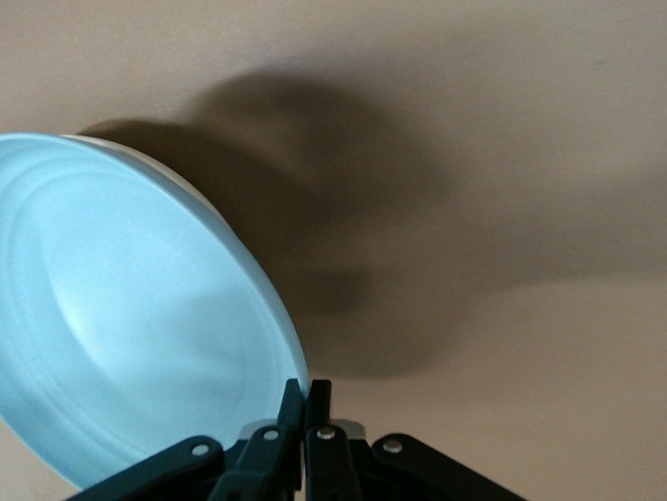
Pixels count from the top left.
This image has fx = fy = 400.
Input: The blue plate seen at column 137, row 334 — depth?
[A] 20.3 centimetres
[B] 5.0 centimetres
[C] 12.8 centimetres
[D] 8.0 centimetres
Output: A
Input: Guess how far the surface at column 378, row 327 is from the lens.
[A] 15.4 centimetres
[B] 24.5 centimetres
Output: B
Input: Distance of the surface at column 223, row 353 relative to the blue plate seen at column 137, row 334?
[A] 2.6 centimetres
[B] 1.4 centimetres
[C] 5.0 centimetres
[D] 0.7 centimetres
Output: C
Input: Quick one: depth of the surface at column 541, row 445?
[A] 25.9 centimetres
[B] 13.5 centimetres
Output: A
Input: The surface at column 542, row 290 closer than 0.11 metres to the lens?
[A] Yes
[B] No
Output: B
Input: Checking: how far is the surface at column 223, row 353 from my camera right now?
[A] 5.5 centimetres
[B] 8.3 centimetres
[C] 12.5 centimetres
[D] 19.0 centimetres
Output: D
